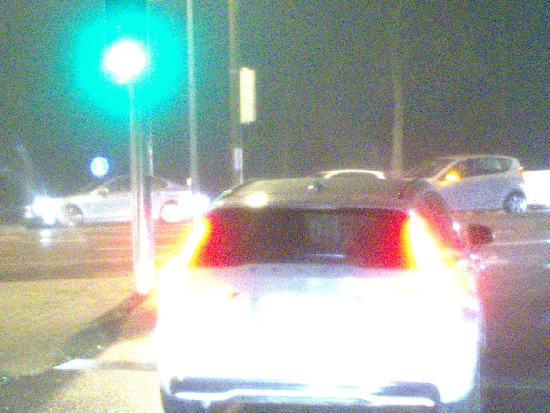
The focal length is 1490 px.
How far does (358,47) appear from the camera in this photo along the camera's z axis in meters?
52.1

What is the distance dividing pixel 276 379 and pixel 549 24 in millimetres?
60313

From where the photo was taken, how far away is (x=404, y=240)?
791 cm

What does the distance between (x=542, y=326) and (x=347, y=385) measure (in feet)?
21.9

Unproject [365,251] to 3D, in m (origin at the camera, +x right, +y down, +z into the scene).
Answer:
(0.48, 0.24, 7.98)

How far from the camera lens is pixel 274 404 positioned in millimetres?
7637

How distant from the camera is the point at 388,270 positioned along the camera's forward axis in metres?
7.67

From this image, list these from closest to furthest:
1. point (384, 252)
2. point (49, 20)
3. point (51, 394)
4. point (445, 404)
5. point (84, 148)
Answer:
point (445, 404), point (384, 252), point (51, 394), point (84, 148), point (49, 20)

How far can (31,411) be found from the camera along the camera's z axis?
30.6 feet

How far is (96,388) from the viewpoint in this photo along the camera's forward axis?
10.3 metres

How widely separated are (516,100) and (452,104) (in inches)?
521

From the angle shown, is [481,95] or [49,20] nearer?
[49,20]

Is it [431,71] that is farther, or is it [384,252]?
[431,71]

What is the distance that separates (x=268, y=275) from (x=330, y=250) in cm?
35

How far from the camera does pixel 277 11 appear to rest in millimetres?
64711

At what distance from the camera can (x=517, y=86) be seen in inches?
2618

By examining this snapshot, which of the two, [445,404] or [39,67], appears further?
[39,67]

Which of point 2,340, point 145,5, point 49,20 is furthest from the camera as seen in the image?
point 49,20

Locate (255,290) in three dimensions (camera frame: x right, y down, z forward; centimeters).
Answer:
(-10, 43, 770)

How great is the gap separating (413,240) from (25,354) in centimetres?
447

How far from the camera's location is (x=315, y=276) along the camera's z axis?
7.67 m

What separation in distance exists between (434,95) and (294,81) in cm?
1149

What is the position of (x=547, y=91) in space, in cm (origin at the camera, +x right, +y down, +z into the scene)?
(1175, -494, 6430)
